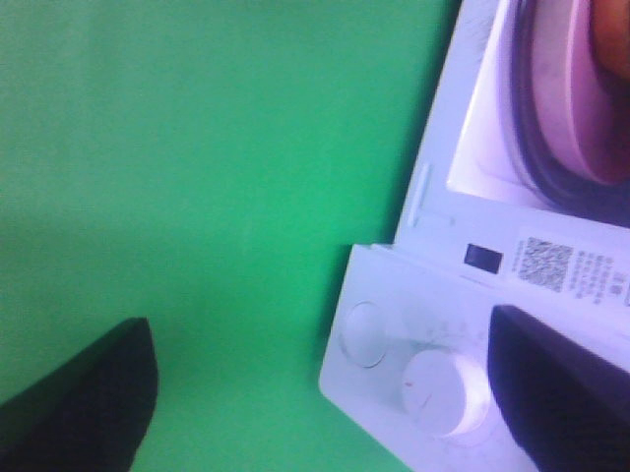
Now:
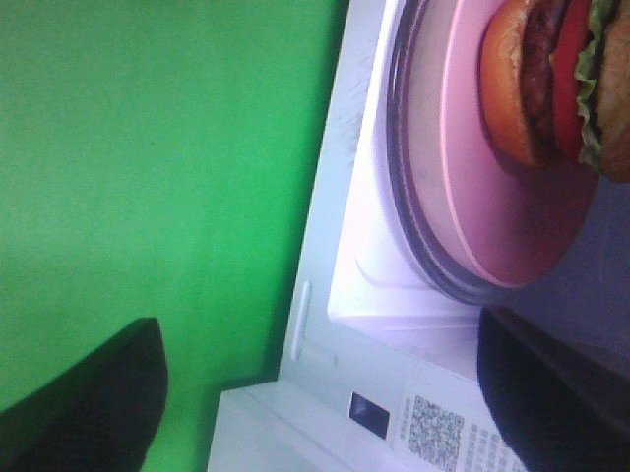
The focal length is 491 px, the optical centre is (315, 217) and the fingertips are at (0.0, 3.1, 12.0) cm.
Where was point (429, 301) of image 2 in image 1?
[522, 195]
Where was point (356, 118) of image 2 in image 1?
[488, 20]
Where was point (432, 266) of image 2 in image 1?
[533, 163]
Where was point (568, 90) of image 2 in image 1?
out of view
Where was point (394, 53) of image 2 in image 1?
out of view
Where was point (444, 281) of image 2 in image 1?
[541, 179]
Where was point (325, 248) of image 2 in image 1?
[447, 133]
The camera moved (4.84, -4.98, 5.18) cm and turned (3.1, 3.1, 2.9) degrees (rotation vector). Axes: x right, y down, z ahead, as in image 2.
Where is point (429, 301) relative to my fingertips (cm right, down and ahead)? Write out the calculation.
Same point in image 1: (522, 195)
Lens distortion: small
With the camera's turn undone = (522, 195) rotated by (-3.1, -3.1, -2.9) degrees = (490, 212)
Parallax in y = 212 - 301 = -89 px
Pixels from centre = 212 - 217 = -5 px
Depth = (focal length * move down - pixels from centre * move ahead) / parallax = (491 * (-4.98) - (-5) * 5.18) / (-89) = (-2445.18 - (-25.9)) / (-89) = -2419.28 / (-89) = 27.2 cm
Right of the camera = (x - centre x) * depth / focal length = (429 - 315) * 27.2 / 491 = 6.3 cm
Down from the camera = (y - centre y) * depth / focal length = (301 - 217) * 27.2 / 491 = 4.7 cm
From the fingertips = (right, down, depth) - fingertips = (6.3, 4.7, 27.2) - (0.0, 3.1, 12.0) = (6.3, 1.6, 15.2) cm
Between the fingers? no
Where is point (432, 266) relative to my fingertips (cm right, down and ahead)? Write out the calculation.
Same point in image 1: (533, 163)
Lens distortion: small
With the camera's turn undone = (533, 163) rotated by (-3.1, -3.1, -2.9) degrees = (499, 181)
Parallax in y = 181 - 266 = -85 px
Pixels from centre = 181 - 217 = -36 px
Depth = (focal length * move down - pixels from centre * move ahead) / parallax = (491 * (-4.98) - (-36) * 5.18) / (-85) = (-2445.18 - (-186.48)) / (-85) = -2258.7 / (-85) = 26.6 cm
Right of the camera = (x - centre x) * depth / focal length = (432 - 315) * 26.6 / 491 = 6.3 cm
Down from the camera = (y - centre y) * depth / focal length = (266 - 217) * 26.6 / 491 = 2.7 cm
From the fingertips = (right, down, depth) - fingertips = (6.3, 2.7, 26.6) - (0.0, 3.1, 12.0) = (6.3, -0.4, 14.6) cm
Between the fingers? no
